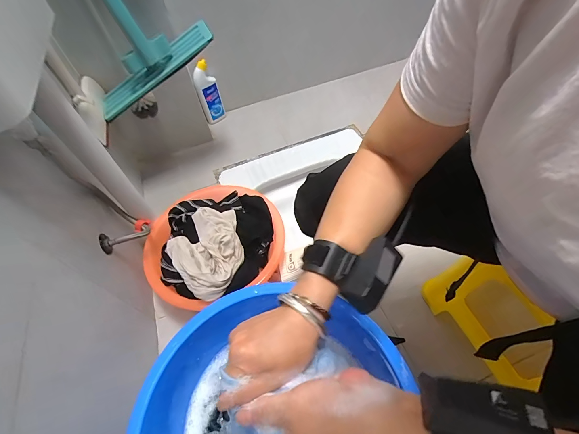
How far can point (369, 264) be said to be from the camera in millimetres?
268

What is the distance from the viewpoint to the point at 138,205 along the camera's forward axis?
0.740 m

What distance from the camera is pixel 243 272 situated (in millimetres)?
732

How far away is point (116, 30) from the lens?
684 millimetres

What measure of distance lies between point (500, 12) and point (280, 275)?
2.127ft

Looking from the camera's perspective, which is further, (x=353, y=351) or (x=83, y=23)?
(x=83, y=23)

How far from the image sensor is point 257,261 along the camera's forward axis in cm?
75.1

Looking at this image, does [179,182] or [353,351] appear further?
[179,182]

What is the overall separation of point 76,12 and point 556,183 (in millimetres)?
898

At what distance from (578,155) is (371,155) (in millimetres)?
172

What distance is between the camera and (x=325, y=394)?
22.1 centimetres

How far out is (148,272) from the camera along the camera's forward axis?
2.222ft

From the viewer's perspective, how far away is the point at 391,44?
49.14 inches

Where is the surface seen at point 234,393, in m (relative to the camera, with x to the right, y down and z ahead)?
(-0.046, 0.149, 0.249)

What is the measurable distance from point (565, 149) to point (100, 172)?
751 mm

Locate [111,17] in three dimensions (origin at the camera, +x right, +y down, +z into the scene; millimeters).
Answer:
(-391, -438, 644)

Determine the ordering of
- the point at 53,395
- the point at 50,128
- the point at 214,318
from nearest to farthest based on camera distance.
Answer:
the point at 214,318
the point at 50,128
the point at 53,395

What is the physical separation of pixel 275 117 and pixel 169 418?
3.487ft

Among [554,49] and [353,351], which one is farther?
[353,351]

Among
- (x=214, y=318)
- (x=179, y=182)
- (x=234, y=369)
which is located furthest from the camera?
(x=179, y=182)

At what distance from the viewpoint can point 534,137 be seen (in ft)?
0.609

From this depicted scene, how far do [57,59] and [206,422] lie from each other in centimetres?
80.5

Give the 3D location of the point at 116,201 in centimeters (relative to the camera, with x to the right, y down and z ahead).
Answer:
(-40.6, -3.7, 69.1)
